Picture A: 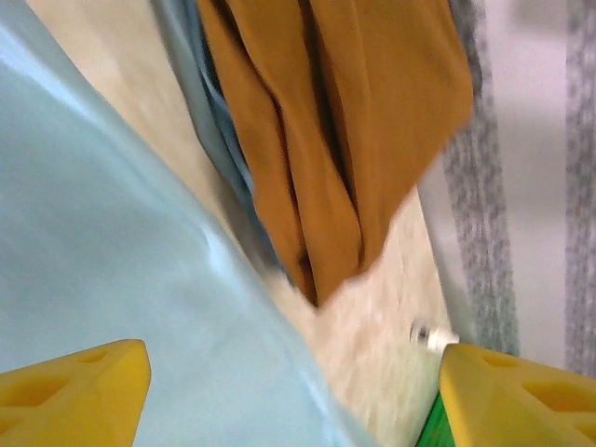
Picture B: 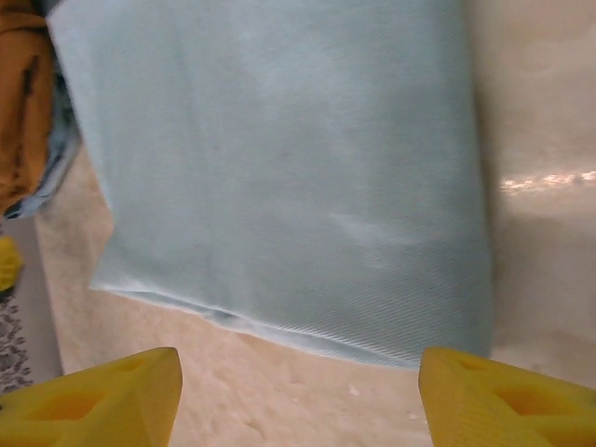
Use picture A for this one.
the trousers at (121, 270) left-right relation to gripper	Left
